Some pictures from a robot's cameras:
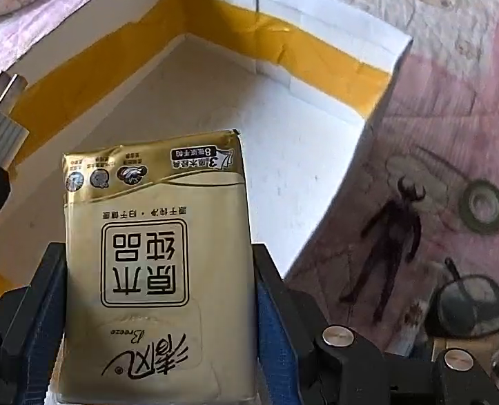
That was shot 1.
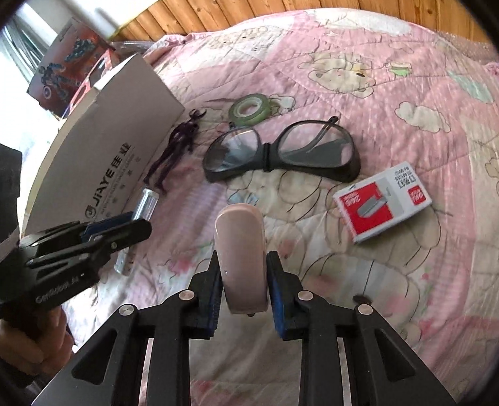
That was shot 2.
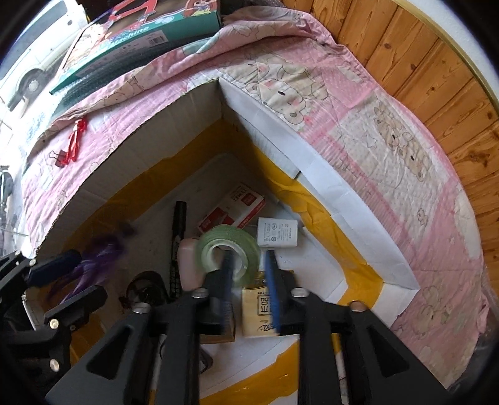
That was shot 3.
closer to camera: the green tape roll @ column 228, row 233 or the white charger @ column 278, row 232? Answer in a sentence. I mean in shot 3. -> Between the green tape roll @ column 228, row 233 and the white charger @ column 278, row 232, the lens is nearest to the green tape roll.
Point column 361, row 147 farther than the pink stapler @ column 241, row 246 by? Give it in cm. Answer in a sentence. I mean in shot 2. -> Point column 361, row 147 is more remote from the camera than the pink stapler @ column 241, row 246 by 4.3 cm.
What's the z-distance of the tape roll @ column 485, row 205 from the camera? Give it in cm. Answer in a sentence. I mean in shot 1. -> The tape roll @ column 485, row 205 lies at roughly 34.1 cm from the camera.
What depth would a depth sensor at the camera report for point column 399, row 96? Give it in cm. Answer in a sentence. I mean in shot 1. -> The camera is separated from point column 399, row 96 by 39.4 cm.
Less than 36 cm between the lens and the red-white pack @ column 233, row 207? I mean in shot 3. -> yes
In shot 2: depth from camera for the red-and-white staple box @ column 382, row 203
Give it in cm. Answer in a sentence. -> The red-and-white staple box @ column 382, row 203 lies at roughly 11.0 cm from the camera.
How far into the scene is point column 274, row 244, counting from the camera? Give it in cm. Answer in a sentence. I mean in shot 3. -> The estimated depth of point column 274, row 244 from the camera is 19.6 cm.
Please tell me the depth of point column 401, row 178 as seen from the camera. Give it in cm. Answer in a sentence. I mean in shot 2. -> The distance between the lens and point column 401, row 178 is 10.9 cm.
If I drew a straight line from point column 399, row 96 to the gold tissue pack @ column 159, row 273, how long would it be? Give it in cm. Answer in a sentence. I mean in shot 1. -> The actual distance between point column 399, row 96 and the gold tissue pack @ column 159, row 273 is close to 35.7 cm.
